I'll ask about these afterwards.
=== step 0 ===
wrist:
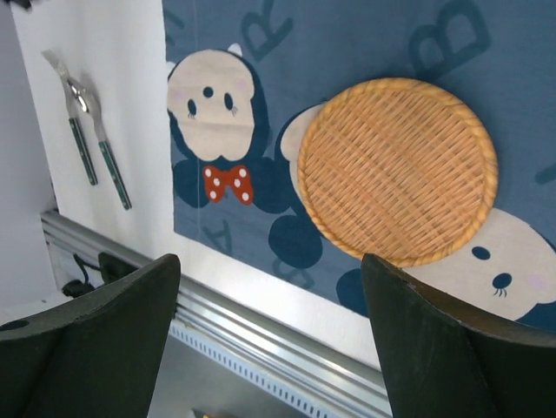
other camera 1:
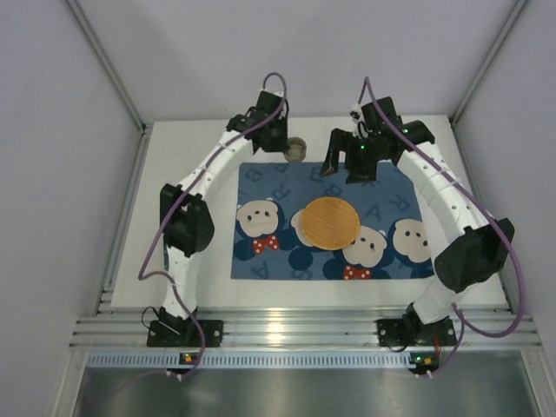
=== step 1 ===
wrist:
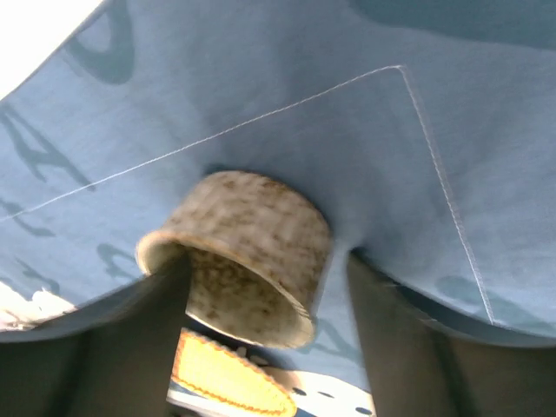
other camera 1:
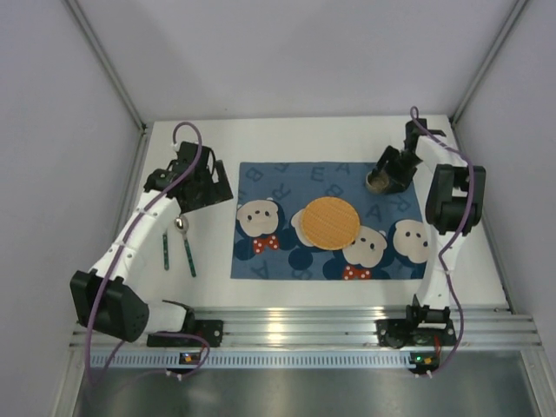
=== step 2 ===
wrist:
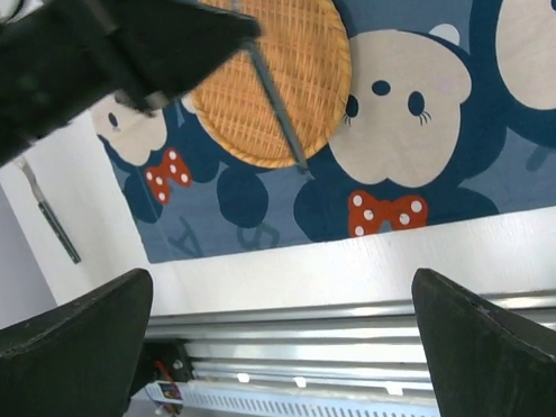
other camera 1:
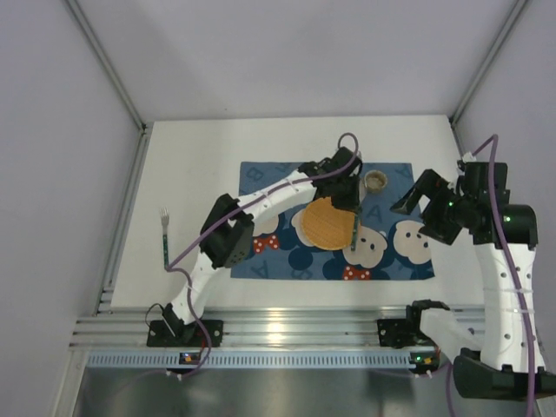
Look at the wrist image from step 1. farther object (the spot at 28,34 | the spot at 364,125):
the spot at 28,34
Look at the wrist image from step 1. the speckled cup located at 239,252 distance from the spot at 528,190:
0.085 m
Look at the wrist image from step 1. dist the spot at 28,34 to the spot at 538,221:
0.181 m
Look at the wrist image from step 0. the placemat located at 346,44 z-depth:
0.306 m
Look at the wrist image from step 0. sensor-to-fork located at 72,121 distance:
0.553 m
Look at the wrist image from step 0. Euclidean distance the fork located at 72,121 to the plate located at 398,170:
0.519 m
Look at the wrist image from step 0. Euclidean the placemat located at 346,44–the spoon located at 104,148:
0.410 m
